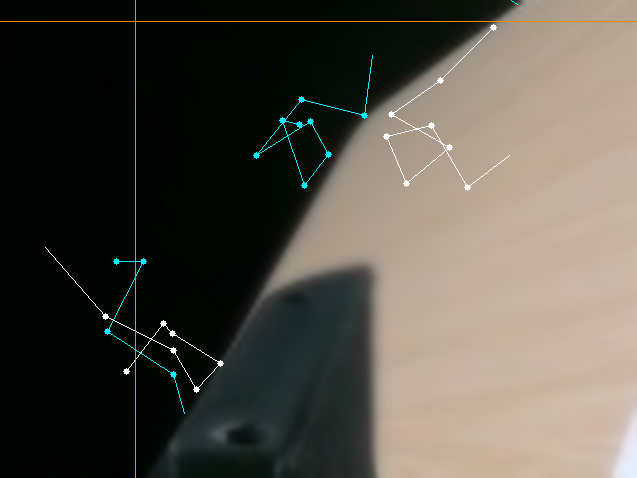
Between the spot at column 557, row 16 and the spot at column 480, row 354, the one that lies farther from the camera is the spot at column 557, row 16.
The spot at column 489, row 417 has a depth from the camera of 366 millimetres.
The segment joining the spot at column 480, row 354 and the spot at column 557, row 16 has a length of 249 millimetres.
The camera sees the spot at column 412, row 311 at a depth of 498 millimetres.
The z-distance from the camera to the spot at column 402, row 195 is 629 millimetres.
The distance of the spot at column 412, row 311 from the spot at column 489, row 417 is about 136 millimetres.
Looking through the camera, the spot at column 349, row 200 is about 737 millimetres away.
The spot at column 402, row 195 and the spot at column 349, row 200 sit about 112 millimetres from each other.
